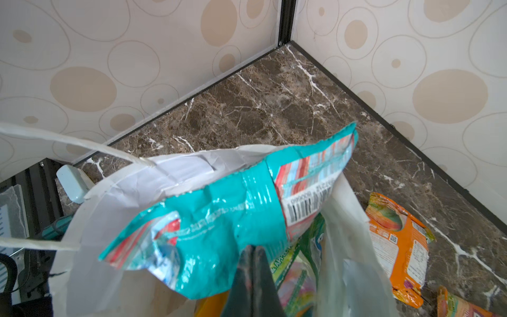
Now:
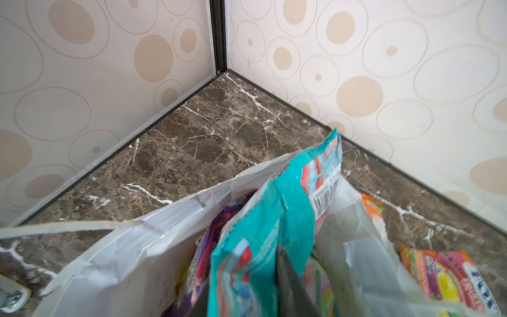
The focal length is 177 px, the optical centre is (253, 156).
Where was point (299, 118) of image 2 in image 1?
[357, 109]
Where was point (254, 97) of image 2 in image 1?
[311, 76]
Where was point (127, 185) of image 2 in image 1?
[178, 138]
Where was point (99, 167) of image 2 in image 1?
[160, 117]
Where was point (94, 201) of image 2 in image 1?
[152, 144]
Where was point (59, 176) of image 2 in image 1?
[133, 117]
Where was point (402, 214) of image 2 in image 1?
[458, 254]
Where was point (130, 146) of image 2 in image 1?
[186, 103]
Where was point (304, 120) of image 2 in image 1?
[363, 113]
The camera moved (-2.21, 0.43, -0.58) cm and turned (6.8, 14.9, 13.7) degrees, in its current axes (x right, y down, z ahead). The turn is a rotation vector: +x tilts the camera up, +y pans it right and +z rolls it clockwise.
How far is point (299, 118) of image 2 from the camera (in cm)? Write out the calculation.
Same point in image 1: (357, 109)
Lens distortion: small
Corrected for the turn = (357, 109) rotated by (-6.8, -14.9, -13.7) degrees = (291, 119)
Shift in x = 291 − 299 = -8 px, too small to triangulate
Depth ≈ 52.6 cm
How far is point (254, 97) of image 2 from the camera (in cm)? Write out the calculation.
Same point in image 1: (311, 76)
Lens distortion: small
Corrected for the turn = (311, 76) rotated by (-6.8, -14.9, -13.7) degrees = (246, 97)
Shift in x = 246 − 254 = -8 px, too small to triangulate
Depth ≈ 55.0 cm
